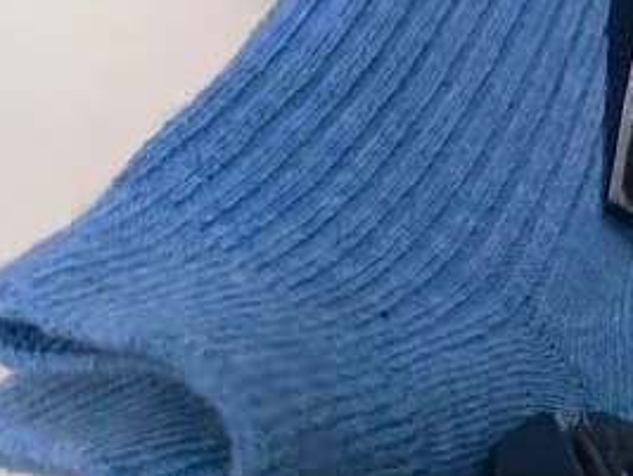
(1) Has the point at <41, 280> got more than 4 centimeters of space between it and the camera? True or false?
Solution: True
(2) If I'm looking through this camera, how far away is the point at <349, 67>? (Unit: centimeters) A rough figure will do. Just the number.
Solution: 11
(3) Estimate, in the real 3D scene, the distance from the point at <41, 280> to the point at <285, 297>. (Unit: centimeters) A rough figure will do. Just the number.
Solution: 2
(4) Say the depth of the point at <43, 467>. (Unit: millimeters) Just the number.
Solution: 88
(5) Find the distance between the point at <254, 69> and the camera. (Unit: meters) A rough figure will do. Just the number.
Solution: 0.11
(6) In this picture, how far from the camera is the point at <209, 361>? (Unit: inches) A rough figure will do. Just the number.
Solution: 3
